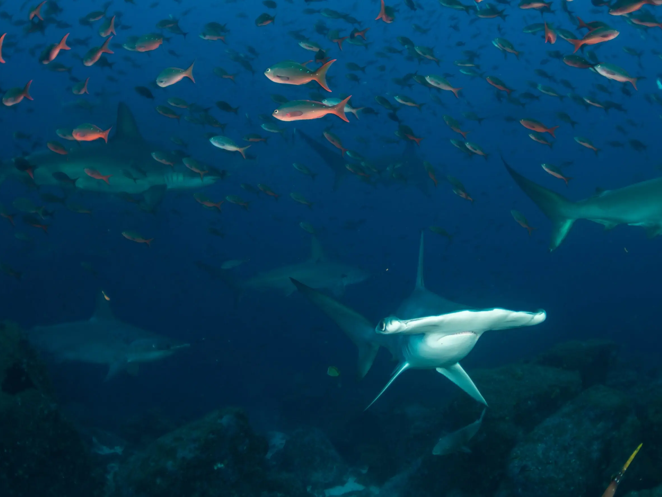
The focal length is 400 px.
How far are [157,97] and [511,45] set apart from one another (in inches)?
2088

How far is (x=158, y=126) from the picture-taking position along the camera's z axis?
2814 cm

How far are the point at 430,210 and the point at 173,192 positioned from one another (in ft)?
175

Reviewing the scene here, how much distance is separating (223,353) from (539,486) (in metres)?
16.0

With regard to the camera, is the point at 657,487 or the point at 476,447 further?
the point at 476,447

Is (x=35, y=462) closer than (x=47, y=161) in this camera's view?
Yes

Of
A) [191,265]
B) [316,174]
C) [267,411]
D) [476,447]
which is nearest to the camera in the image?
[476,447]

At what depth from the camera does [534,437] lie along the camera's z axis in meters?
4.19

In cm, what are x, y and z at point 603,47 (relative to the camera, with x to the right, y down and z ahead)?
(3306, -2434, 4751)

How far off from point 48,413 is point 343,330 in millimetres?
3372

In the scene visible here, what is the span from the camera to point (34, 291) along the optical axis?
866 inches

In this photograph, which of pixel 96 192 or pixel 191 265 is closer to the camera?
pixel 96 192

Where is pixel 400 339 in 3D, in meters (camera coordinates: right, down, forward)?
(0.74, 0.96, 4.20)

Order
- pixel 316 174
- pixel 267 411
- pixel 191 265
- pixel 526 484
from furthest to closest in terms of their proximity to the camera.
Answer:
pixel 191 265
pixel 267 411
pixel 316 174
pixel 526 484

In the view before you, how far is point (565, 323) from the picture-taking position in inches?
938

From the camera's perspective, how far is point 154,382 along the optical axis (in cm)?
1702

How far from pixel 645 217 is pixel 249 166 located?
19.8 metres

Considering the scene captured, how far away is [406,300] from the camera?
4.38 metres

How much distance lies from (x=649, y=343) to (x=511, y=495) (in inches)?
1003

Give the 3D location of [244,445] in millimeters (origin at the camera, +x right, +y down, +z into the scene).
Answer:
(-1064, 2443, 4976)

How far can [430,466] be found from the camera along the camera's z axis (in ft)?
17.1

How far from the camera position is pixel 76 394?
43.6ft

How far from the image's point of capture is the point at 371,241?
52096 millimetres
